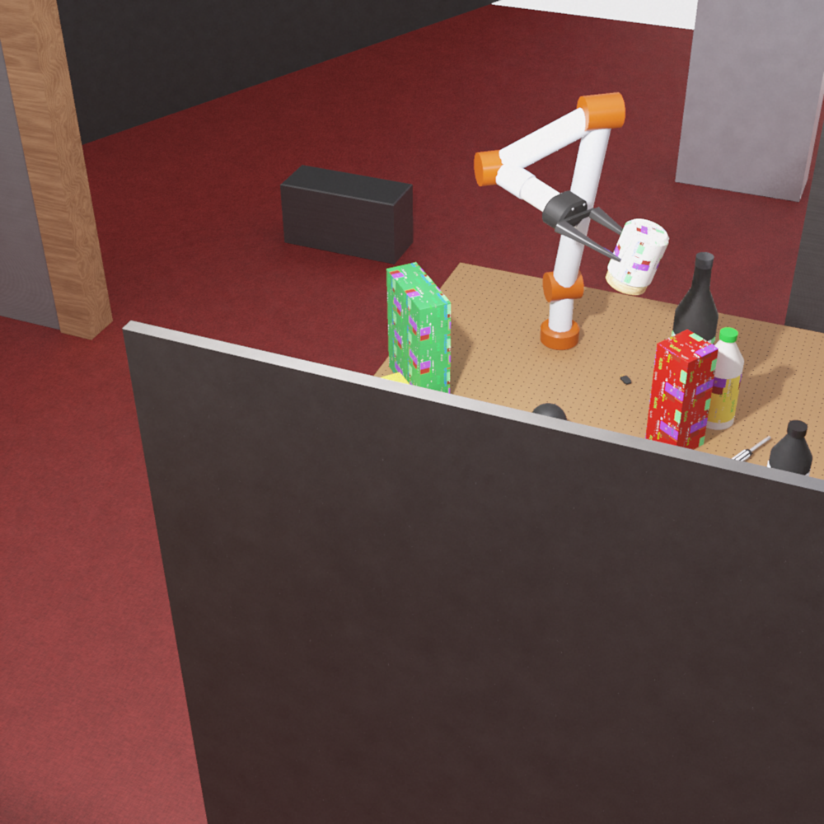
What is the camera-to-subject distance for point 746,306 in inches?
162.19

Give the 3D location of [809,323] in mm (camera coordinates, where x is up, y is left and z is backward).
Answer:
(249, -1118, -3580)

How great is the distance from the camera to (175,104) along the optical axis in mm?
5405

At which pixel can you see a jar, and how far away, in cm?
(637, 256), 201.4 cm

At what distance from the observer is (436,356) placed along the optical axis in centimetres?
227.2

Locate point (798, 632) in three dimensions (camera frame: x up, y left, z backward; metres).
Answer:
(-0.248, -0.436, -1.434)

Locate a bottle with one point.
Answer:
(725, 381)

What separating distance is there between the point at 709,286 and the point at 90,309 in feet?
7.61

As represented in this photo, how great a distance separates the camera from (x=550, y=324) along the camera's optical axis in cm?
248.0

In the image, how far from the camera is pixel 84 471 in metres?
3.47

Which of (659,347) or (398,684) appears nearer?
(398,684)

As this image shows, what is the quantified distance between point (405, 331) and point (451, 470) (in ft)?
2.71

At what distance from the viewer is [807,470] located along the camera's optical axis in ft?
6.51

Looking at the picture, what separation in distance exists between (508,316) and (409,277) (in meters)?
0.36

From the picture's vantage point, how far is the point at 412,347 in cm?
228.5

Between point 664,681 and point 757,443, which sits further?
point 757,443

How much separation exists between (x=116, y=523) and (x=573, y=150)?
2.64 metres

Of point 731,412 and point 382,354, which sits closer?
point 731,412

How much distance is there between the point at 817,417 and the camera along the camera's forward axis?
229.9cm
